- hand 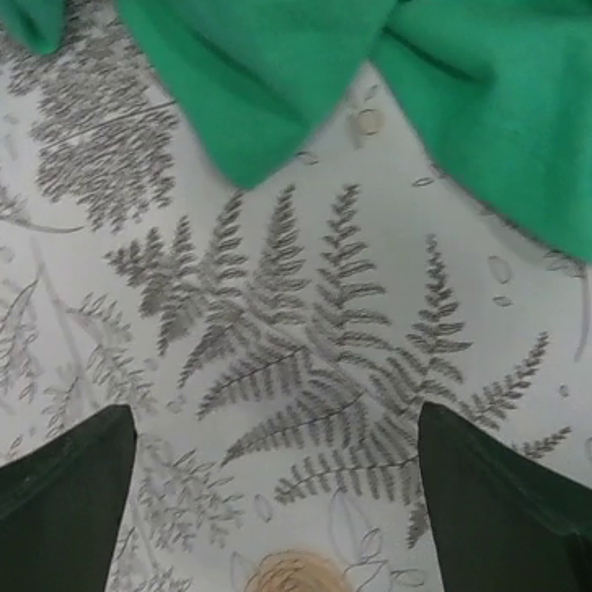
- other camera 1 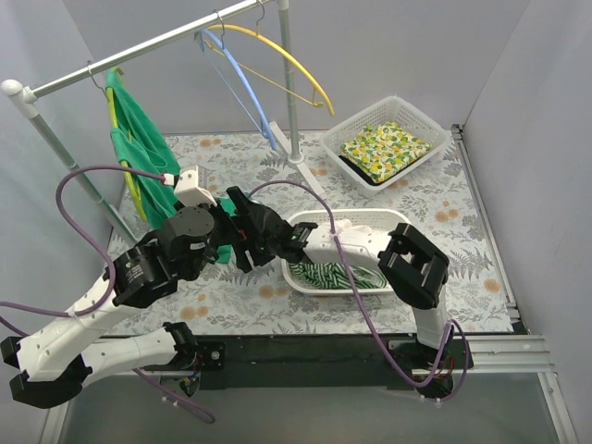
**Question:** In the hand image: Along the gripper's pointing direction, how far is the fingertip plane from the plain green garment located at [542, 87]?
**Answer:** Approximately 69 millimeters

